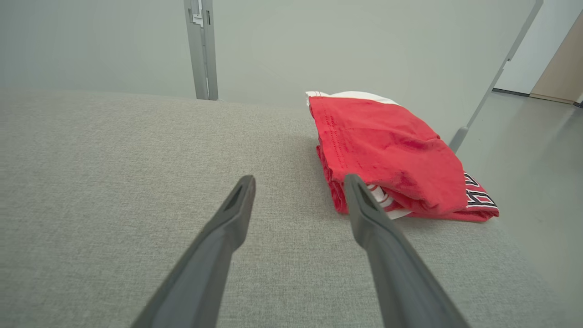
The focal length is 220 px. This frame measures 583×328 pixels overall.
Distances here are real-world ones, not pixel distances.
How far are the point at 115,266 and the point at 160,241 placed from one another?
0.116 feet

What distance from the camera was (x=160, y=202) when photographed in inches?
8.59

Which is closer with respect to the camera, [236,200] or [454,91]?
[236,200]

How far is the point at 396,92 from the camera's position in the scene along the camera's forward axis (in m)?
0.781

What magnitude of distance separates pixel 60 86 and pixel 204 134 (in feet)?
2.619

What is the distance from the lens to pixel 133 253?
0.589ft

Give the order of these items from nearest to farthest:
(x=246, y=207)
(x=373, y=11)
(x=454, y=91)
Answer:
(x=246, y=207) < (x=373, y=11) < (x=454, y=91)

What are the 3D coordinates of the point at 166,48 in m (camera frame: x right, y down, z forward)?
(-0.386, -0.352, 0.669)

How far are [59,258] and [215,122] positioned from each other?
24.8 cm

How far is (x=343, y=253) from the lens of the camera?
20.7cm

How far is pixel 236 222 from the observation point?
0.082m

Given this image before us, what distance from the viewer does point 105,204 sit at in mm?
208

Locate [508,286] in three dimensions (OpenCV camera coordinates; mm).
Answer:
(205, 117, 205)

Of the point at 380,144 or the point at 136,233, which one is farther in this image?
the point at 380,144

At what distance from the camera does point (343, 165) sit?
20.8 centimetres

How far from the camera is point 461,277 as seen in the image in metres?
0.206

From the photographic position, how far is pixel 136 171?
0.804 ft

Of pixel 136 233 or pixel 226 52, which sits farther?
pixel 226 52

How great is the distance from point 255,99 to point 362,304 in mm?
719

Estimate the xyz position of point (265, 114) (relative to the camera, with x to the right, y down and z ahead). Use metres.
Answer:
(-0.052, -0.094, 0.426)

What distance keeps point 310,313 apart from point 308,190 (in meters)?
0.125

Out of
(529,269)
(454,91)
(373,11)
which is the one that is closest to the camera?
(529,269)

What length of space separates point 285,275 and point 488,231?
9.85 inches
